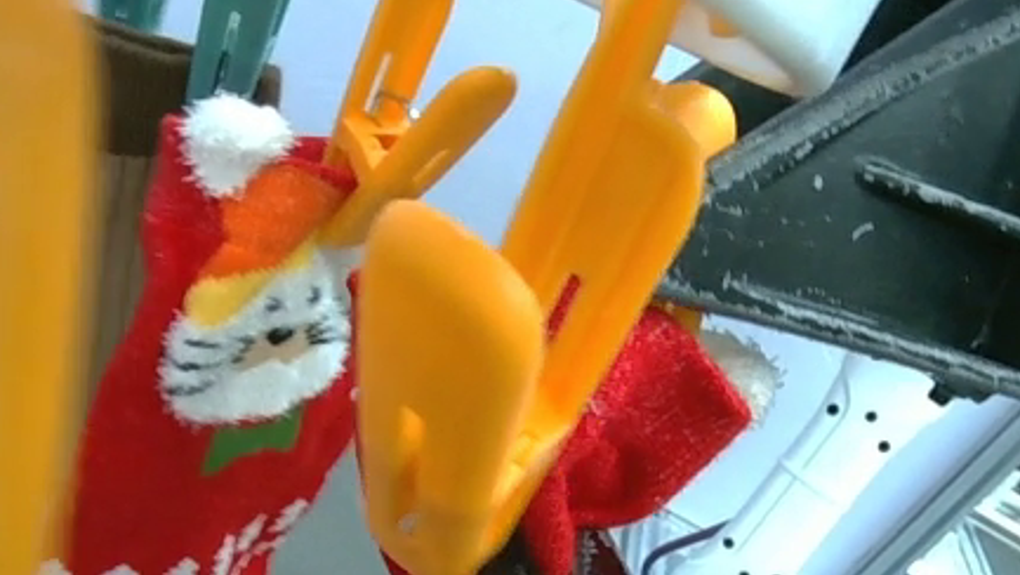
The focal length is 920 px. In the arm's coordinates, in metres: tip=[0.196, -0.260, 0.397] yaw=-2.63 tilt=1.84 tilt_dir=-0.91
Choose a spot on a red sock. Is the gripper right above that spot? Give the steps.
Red sock: pixel (658, 432)
Spot straight below the gripper: (557, 539)
Gap right in the picture ≈ 0.001 m
Gap up in the picture ≈ -0.009 m (as if seen from straight overhead; perspective puts the point's pixel above the landing spot)
Picture right, in the arm's axes = (cos(yaw), sin(yaw)) = (cos(-2.63), sin(-2.63)) = (-0.872, -0.490)
Picture up, in the arm's axes = (-sin(yaw), cos(yaw)) = (0.490, -0.872)
Move = gap right × picture right + gap up × picture up = 0.001 × (-0.872, -0.490) + (-0.009) × (0.490, -0.872) = (-0.005, 0.007) m
New position = tip + move = (0.196, -0.260) + (-0.005, 0.007) = (0.191, -0.253) m
Length of the move = √((-0.005)² + 0.007²) = 0.009 m
Lined up (within 0.02 m)? 0.009 < 0.02, so yes
